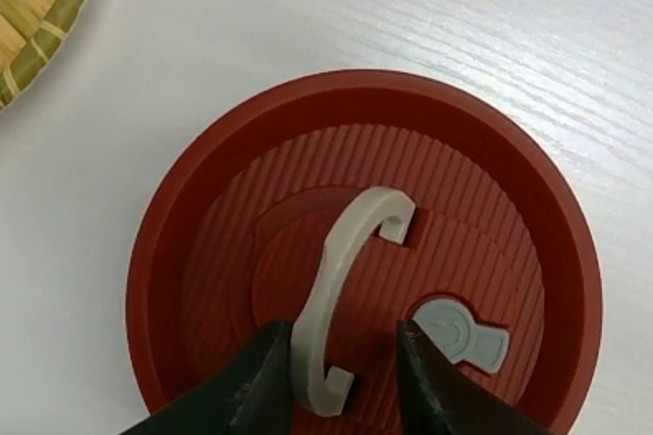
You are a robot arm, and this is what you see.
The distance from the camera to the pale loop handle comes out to 14.7 centimetres.
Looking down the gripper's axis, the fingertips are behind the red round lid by 2.1 centimetres.
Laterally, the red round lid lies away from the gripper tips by 3.9 centimetres to the right.
